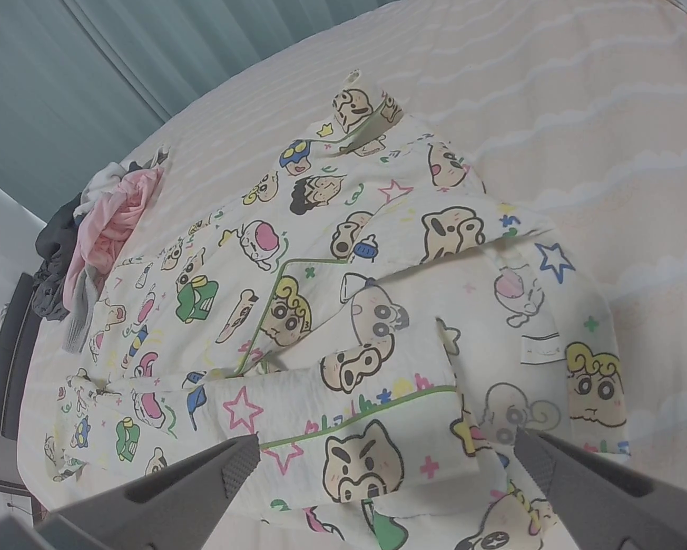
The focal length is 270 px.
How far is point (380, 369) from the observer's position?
0.447 feet

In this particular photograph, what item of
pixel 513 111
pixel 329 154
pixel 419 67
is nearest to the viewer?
pixel 513 111

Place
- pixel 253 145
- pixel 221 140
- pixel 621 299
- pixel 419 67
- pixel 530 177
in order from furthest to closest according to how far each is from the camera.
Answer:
pixel 221 140
pixel 253 145
pixel 419 67
pixel 530 177
pixel 621 299

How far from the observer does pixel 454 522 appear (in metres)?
0.08

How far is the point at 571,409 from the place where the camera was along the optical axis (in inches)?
3.87

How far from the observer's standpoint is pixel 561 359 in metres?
0.11

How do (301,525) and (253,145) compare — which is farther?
(253,145)

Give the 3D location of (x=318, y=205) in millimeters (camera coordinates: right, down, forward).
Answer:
(-24, -65, 254)

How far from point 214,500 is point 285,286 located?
139 mm

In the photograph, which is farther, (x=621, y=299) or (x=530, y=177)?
(x=530, y=177)

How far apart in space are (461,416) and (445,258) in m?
0.10

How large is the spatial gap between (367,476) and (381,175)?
210mm

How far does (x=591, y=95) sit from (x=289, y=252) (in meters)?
0.31

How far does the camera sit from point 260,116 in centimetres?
49.2

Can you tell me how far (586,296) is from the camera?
0.377 ft

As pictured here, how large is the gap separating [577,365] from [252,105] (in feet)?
2.37

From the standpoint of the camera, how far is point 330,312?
0.637 feet

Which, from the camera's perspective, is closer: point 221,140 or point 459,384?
point 459,384

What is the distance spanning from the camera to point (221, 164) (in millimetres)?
436

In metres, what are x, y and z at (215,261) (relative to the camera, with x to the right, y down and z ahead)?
(-0.126, -0.014, 0.260)

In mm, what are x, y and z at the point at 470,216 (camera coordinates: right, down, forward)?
(77, -37, 154)

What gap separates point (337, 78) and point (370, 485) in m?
0.57

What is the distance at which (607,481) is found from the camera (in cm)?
3.2
